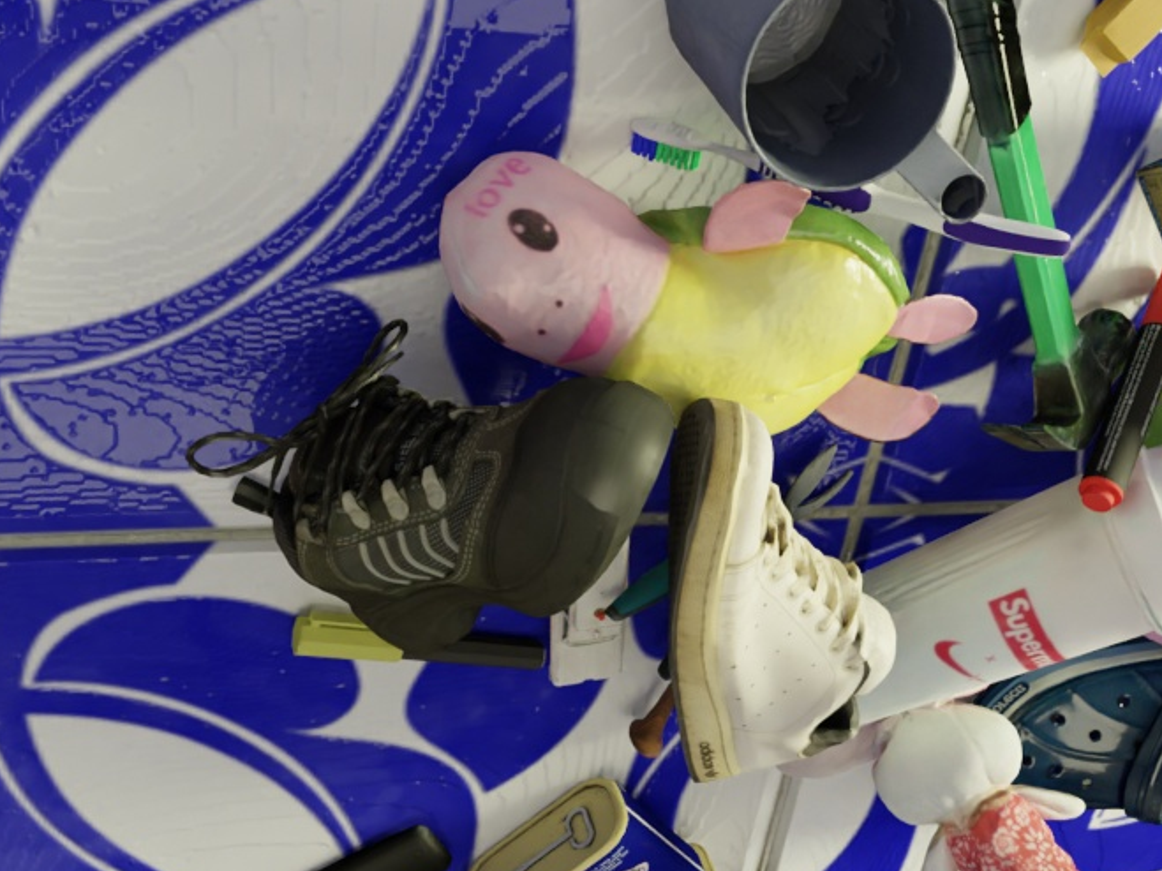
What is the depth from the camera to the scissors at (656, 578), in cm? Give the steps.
Edge pixels: (602, 617), (838, 455)
Actual size parallel to the image plane ≈ 14.2 cm
Size in pixels = √((838 − 602)² + (617 − 455)²) = 286 px
Focal length ≈ 1620 px
Distance from the camera = focal length × actual size / size in pixels = 1620 × 14.2 / 286 = 80.4 cm
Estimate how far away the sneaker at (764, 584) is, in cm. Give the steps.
Edge pixels: (715, 399), (713, 782)
Actual size parallel to the image plane ≈ 17.1 cm
Size in pixels = √((715 − 713)² + (782 − 399)²) = 383 px
Distance from the camera = focal length × actual size / size in pixels = 1620 × 17.1 / 383 = 72.3 cm
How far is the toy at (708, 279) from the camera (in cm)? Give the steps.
Edge pixels: (441, 205), (967, 333)
Actual size parallel to the image plane ≈ 23.0 cm
Size in pixels = √((967 − 441)² + (333 − 205)²) = 541 px
Distance from the camera = focal length × actual size / size in pixels = 1620 × 23.0 / 541 = 68.9 cm
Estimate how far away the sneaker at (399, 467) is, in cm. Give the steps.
Edge pixels: (377, 636), (632, 384)
Actual size parallel to the image plane ≈ 14.3 cm
Size in pixels = √((632 − 377)² + (636 − 384)²) = 359 px
Distance from the camera = focal length × actual size / size in pixels = 1620 × 14.3 / 359 = 64.5 cm
